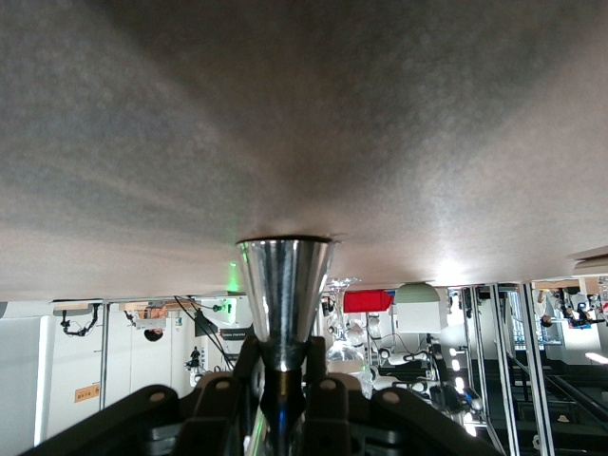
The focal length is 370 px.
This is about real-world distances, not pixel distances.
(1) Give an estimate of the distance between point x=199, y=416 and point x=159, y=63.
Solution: About 8.9 centimeters
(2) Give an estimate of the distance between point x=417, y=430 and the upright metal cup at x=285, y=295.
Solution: About 5.8 centimeters
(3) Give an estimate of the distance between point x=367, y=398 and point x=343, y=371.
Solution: About 43.0 centimeters
